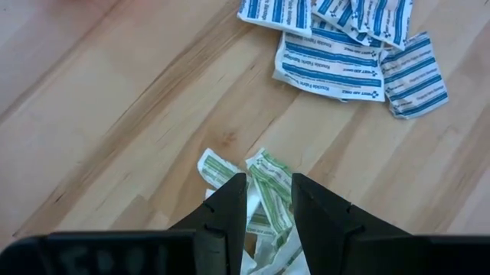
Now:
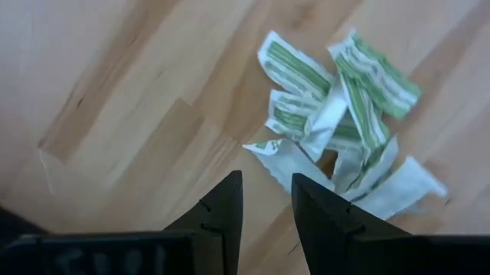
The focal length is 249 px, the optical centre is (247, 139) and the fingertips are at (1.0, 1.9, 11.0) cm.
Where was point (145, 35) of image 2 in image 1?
[118, 150]
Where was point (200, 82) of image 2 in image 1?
[155, 183]
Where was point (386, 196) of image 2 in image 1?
[300, 270]
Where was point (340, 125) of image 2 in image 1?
[256, 214]
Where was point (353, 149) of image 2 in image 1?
[268, 232]
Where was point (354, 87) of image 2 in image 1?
[264, 187]
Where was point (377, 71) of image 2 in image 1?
[281, 175]
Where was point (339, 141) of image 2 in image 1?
[256, 226]
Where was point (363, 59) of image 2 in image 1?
[270, 167]
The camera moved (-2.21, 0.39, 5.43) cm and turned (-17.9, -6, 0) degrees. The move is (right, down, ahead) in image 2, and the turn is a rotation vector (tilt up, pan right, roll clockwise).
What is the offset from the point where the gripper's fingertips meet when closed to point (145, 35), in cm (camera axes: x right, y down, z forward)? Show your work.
Match in image 1: (118, 150)
Lens distortion: small
With the camera's turn undone = (118, 150) rotated by (17.9, 6, 0) degrees = (146, 72)
Disparity in y = 72 - 35 = 37 px
Pixels from centre = 72 - 139 = -67 px
Depth = (focal length * move down - pixels from centre * move ahead) / disparity = (249 * 0.39 - (-67) * 5.43) / 37 = (97.11 - (-363.81)) / 37 = 460.92 / 37 = 12.5 cm
Right of the camera = (x - centre x) * depth / focal length = (145 - 247) * 12.5 / 249 = -5.1 cm
Down from the camera = (y - centre y) * depth / focal length = (35 - 139) * 12.5 / 249 = -5.2 cm
From the fingertips = (right, down, depth) - fingertips = (-5.1, -5.2, 12.5) - (1.0, 1.9, 11.0) = (-6.1, -7.1, 1.5) cm
Between the fingers? no
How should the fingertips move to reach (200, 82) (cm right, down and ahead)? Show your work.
Match in image 1: (155, 183)
Lens distortion: small
With the camera's turn undone = (155, 183) rotated by (17.9, 6, 0) degrees = (184, 104)
Disparity in y = 104 - 82 = 22 px
Pixels from centre = 104 - 139 = -35 px
Depth = (focal length * move down - pixels from centre * move ahead) / disparity = (249 * 0.39 - (-35) * 5.43) / 22 = (97.11 - (-190.05)) / 22 = 287.16 / 22 = 13.1 cm
Right of the camera = (x - centre x) * depth / focal length = (200 - 247) * 13.1 / 249 = -2.5 cm
Down from the camera = (y - centre y) * depth / focal length = (82 - 139) * 13.1 / 249 = -3.0 cm
From the fingertips = (right, down, depth) - fingertips = (-2.5, -3.0, 13.1) - (1.0, 1.9, 11.0) = (-3.5, -4.9, 2.1) cm
Between the fingers? no
